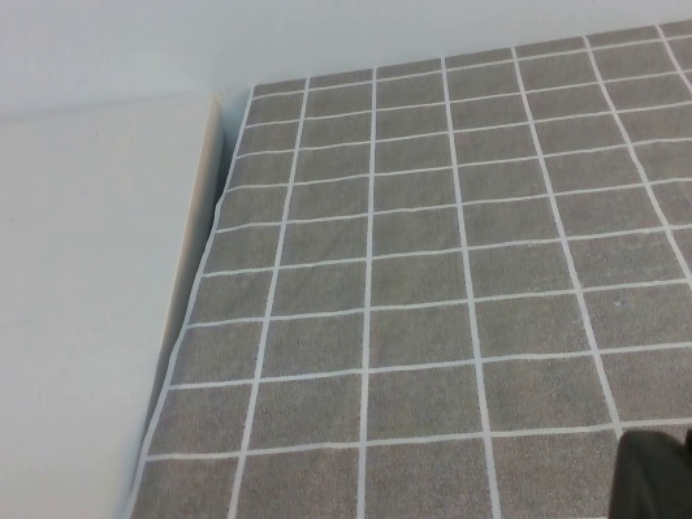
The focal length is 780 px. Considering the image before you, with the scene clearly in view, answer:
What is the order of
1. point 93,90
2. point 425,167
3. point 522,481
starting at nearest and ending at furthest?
point 522,481, point 425,167, point 93,90

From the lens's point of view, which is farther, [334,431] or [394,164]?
[394,164]

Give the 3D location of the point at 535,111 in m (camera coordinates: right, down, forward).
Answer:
(0.126, -0.098, 0.525)

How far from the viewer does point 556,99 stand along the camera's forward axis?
0.53 meters

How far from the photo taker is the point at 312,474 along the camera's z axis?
319mm

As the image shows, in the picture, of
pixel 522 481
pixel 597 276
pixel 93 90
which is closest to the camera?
pixel 522 481

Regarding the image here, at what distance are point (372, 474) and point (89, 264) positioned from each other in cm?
23.4

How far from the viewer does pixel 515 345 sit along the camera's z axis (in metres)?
0.36

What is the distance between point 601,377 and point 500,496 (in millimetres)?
75

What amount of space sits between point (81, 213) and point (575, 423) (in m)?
0.34

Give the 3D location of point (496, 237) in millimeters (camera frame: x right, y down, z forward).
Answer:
(81, -12, 424)

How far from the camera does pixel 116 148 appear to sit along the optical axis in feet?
1.88

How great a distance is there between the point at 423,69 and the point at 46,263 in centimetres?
30.6

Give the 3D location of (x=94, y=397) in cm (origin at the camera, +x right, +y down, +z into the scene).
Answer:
(-11.9, 6.5, 37.4)

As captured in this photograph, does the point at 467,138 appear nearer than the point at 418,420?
No

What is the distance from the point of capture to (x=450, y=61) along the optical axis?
0.60 metres

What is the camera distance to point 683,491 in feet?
0.29

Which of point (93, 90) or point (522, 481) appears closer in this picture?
point (522, 481)

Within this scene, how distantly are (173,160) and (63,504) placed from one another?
0.28m

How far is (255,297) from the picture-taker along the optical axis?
0.42 metres

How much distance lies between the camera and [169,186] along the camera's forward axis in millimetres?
518

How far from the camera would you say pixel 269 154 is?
53.5 cm

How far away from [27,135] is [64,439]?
331 mm
